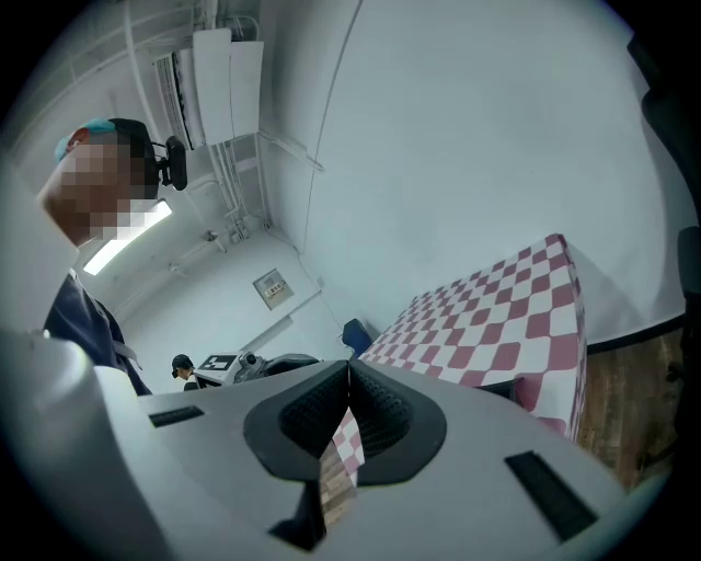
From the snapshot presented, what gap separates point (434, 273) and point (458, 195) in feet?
1.662

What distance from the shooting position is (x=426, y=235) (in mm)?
900

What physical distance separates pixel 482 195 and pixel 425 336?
674 mm

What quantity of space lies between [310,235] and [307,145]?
1.060 metres

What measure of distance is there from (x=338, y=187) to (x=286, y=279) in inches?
73.70

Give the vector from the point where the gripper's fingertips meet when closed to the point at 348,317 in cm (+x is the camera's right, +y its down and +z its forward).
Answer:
(-2.1, 58.0, 256.3)

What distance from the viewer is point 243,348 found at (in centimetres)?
207.2

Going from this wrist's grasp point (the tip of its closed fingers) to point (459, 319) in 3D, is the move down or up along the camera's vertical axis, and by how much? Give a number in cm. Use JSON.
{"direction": "down", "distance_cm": 10.8}

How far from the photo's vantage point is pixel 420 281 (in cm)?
113.5

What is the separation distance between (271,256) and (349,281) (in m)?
1.581

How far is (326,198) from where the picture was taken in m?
1.389

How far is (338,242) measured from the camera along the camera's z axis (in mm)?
1653

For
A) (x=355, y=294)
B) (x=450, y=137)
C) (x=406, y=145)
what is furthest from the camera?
(x=355, y=294)

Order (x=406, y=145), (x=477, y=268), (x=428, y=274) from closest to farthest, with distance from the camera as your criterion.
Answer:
(x=406, y=145) < (x=477, y=268) < (x=428, y=274)

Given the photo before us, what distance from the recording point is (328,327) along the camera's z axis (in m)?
2.602

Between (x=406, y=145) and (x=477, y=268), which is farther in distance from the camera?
(x=477, y=268)

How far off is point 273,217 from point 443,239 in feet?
9.114

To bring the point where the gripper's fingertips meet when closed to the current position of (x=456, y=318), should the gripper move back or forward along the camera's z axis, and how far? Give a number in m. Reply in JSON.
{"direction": "forward", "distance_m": 0.492}

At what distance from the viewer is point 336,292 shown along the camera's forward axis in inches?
96.69

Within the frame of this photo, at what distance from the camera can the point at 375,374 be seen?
0.288 feet

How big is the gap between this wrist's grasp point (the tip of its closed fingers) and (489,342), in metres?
0.487

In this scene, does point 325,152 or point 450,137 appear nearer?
point 450,137

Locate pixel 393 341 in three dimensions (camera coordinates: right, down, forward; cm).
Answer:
(23.8, 34.6, 86.5)

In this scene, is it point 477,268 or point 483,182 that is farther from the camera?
point 477,268

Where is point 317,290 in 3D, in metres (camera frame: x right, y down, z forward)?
(-0.562, 0.205, 2.738)

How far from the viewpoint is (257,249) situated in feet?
8.607

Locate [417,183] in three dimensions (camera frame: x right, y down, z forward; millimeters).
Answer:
(353, -499, 762)
